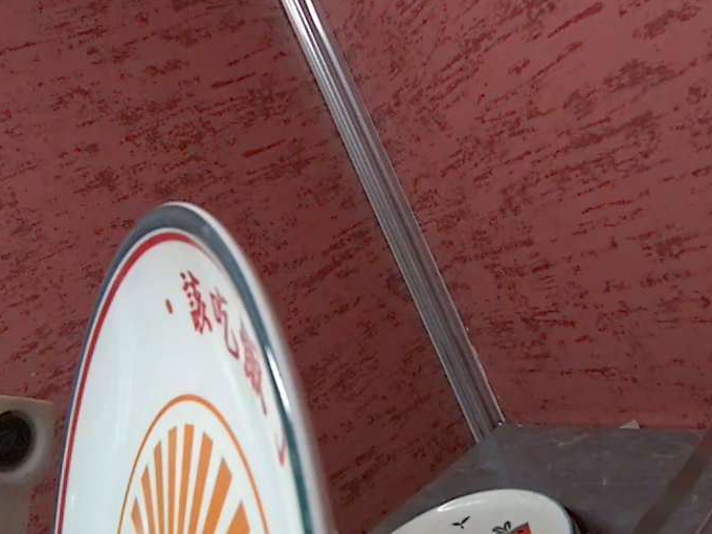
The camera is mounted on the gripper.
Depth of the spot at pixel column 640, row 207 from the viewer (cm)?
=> 67.6 cm
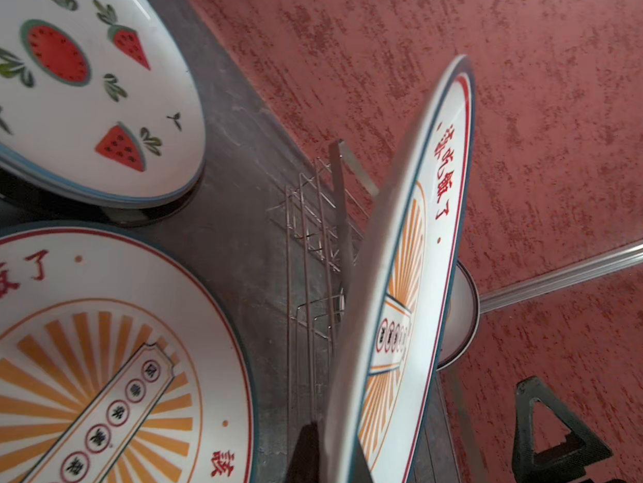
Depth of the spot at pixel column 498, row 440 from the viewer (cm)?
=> 77.1 cm
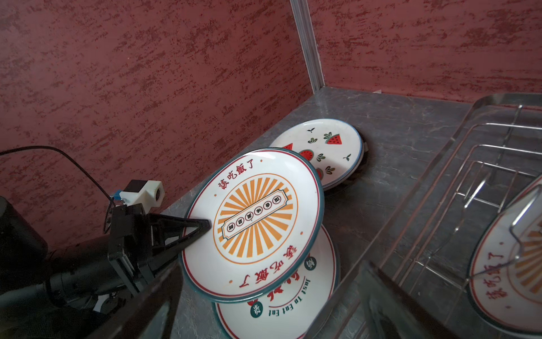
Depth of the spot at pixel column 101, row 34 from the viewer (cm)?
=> 40.2 cm
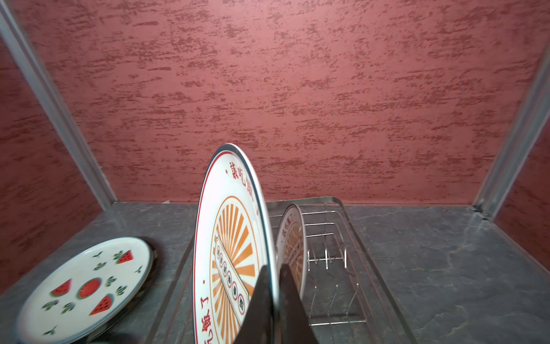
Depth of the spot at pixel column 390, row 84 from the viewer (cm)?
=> 43.6 cm
